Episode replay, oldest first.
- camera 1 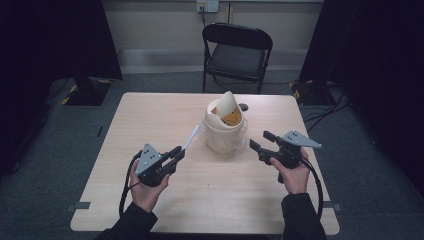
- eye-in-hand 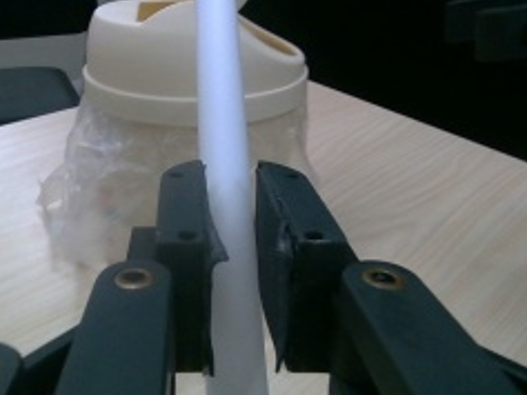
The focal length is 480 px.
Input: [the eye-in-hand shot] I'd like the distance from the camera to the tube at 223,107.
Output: ~4.9 inches
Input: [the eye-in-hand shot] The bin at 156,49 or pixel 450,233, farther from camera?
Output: pixel 450,233
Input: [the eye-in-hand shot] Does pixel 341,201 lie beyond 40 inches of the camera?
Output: no
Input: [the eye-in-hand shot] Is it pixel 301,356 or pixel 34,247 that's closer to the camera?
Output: pixel 301,356
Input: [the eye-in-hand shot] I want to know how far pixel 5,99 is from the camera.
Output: ~42.2 inches
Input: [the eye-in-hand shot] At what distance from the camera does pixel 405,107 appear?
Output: ~36.3 inches
